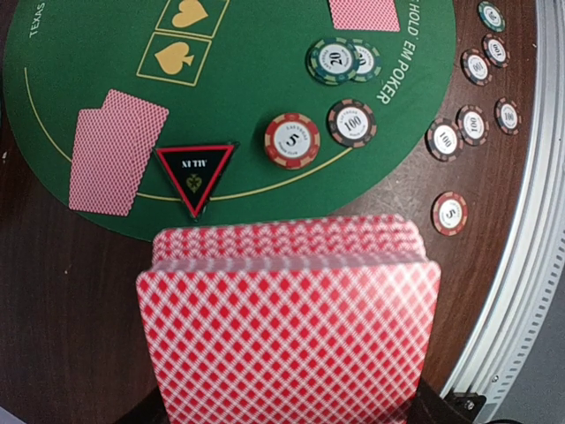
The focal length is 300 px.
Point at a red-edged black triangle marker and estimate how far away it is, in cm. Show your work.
Position in the image: (195, 168)
Opposite edges: (195, 145), (200, 214)
Size in the image = √((200 - 195)² + (214 - 145)²) = 69 px
Real size ≈ 5.2 cm
Depth = focal length × real size / size in the image = 300 × 5.2 / 69 = 22.6 cm
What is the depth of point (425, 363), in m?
0.263
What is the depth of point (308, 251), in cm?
6.3
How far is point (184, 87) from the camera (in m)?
0.212
